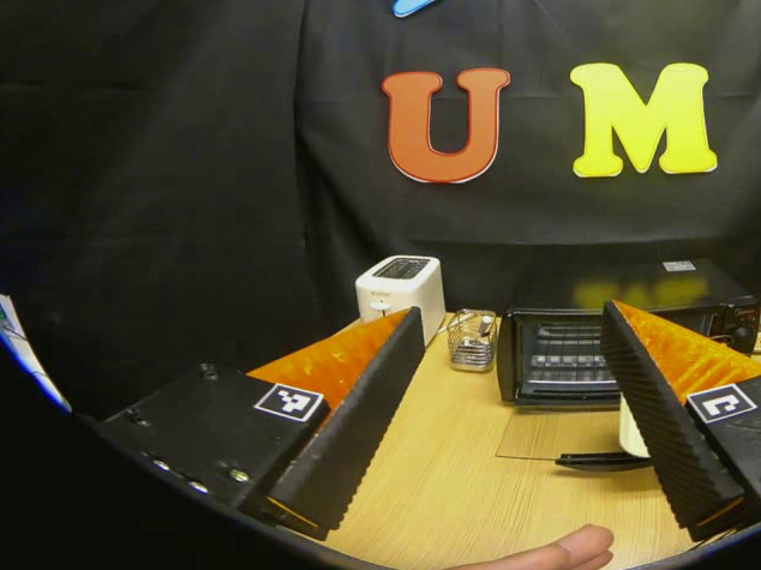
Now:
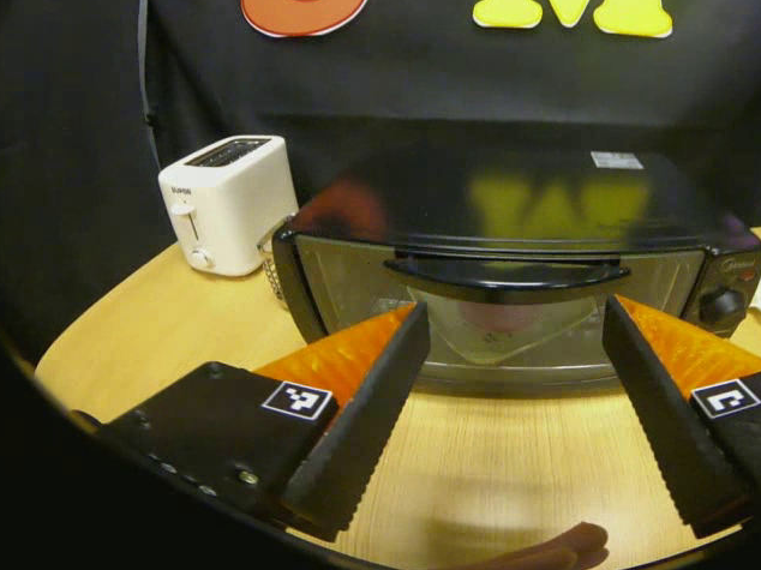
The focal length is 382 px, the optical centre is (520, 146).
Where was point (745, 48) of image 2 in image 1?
out of view
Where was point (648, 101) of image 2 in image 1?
[704, 219]
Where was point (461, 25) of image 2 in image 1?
[565, 177]
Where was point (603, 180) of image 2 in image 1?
[670, 279]
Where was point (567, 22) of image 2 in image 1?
[640, 169]
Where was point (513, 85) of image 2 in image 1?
[606, 217]
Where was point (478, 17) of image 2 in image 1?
[577, 170]
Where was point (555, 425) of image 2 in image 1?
hidden
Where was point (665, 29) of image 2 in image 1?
[712, 164]
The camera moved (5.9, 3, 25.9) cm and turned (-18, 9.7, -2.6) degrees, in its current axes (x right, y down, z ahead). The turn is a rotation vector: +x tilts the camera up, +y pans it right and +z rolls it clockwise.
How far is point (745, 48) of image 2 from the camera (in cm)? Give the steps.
Match in image 1: out of view, so can't triangulate
Depth ≈ 63.2 cm
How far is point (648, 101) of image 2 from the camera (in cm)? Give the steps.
Match in image 1: (704, 219)
Lens distortion: too large to triangulate
Depth ≈ 65.4 cm
